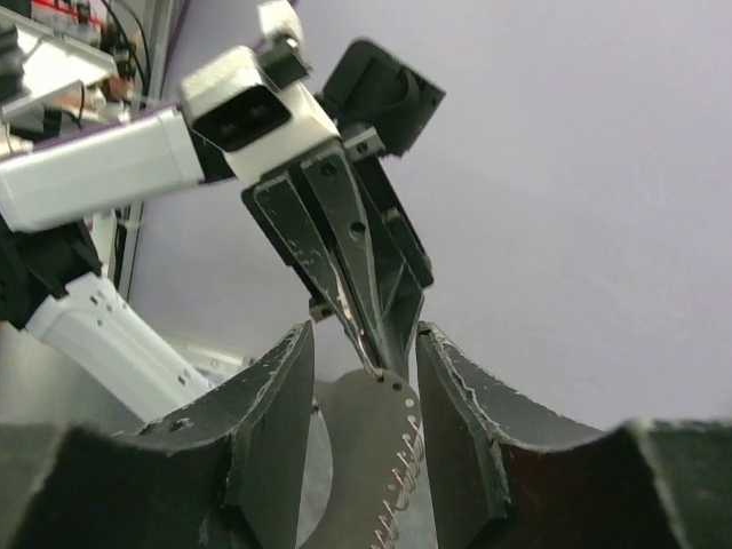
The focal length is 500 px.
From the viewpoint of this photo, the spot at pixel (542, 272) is 72.0 cm away.
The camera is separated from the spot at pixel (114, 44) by 57.8 cm.
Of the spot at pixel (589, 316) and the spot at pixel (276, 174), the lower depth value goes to the spot at pixel (276, 174).
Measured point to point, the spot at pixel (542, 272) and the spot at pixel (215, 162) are 53.1 cm apart.
